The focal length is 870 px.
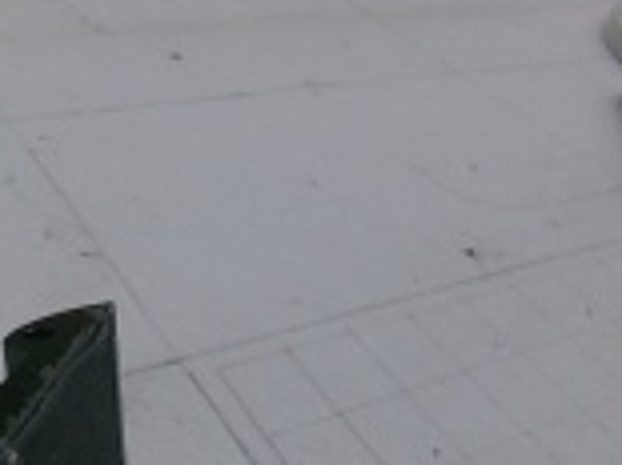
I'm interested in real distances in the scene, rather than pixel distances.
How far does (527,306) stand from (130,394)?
11.9 cm

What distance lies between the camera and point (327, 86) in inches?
14.03

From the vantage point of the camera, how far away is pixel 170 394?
0.20 m

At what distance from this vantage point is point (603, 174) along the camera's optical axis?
0.33 m

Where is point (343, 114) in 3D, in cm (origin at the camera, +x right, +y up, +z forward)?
(1.2, 4.4, 33.7)

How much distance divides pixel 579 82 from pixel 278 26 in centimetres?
14.1

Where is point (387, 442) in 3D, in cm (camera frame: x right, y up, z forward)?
(1.7, -4.8, 19.4)

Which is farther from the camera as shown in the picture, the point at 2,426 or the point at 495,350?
the point at 495,350

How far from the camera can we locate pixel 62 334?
0.304ft

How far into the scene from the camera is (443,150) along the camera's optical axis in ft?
1.07

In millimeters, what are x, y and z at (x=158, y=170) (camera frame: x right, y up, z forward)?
(-48, 19, 279)

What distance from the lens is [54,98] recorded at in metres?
0.31

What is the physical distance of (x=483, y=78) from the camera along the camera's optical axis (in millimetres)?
394

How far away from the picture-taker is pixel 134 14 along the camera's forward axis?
0.39m

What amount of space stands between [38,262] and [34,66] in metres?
0.12

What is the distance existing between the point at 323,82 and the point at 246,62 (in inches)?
1.27

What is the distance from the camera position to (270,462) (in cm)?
18.3

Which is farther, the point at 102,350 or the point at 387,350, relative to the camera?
the point at 387,350

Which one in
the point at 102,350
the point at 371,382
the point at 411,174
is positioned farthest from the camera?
the point at 411,174

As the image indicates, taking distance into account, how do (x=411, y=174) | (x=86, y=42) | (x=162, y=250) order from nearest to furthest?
(x=162, y=250)
(x=411, y=174)
(x=86, y=42)

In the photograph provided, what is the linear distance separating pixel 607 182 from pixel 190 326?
0.18m

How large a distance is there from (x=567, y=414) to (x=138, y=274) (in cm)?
11.6

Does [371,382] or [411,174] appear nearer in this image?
[371,382]
